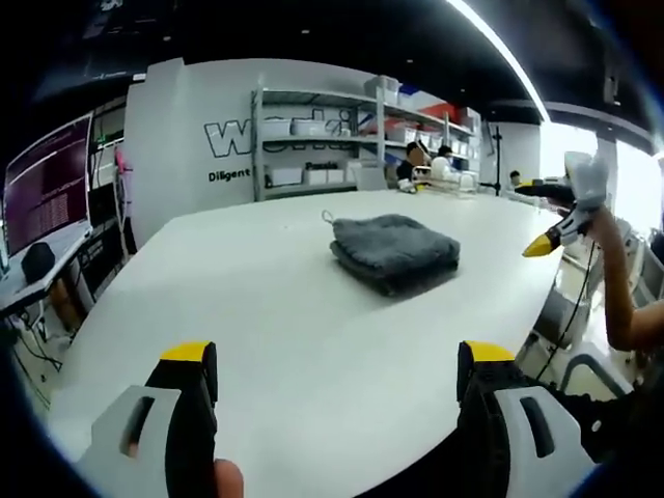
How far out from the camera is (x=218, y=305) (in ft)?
0.875

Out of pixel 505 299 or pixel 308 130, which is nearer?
pixel 505 299

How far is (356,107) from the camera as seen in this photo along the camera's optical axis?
2.725m

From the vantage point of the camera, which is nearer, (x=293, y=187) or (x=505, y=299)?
(x=505, y=299)

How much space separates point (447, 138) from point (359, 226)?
3.767 meters

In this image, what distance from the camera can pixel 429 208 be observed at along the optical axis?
875mm

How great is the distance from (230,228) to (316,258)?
0.375m

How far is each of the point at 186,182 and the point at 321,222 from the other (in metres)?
2.345

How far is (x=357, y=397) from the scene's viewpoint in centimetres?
14.9

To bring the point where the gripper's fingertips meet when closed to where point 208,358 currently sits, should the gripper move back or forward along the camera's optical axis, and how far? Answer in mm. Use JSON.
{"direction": "back", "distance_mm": 39}

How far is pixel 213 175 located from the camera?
7.398ft

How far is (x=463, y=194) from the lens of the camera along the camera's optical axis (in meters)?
1.224

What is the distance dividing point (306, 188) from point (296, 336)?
2420 mm

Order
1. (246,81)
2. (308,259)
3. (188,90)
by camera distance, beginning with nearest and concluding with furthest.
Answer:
(308,259), (188,90), (246,81)

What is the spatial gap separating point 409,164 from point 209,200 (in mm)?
2398

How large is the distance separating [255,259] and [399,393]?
0.347m

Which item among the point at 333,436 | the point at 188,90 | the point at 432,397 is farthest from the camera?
the point at 188,90

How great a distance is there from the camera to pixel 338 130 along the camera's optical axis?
9.438ft

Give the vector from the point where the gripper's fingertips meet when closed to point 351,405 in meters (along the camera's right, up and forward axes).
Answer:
(0.014, -0.072, 0.018)

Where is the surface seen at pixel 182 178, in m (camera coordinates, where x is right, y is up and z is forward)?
(-1.812, 0.834, 2.025)

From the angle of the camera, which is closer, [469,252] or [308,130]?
[469,252]

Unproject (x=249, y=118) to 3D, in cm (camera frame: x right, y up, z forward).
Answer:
(-108.2, 163.6, 224.1)

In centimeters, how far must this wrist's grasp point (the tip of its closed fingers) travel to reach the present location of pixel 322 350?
9.3

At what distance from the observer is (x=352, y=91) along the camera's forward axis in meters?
2.748

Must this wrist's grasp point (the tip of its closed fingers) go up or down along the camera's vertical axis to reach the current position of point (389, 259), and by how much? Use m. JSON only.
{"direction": "up", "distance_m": 0.038}

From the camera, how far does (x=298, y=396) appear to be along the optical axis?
150 millimetres

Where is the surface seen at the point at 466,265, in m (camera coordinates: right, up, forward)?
(0.246, -0.029, 0.364)
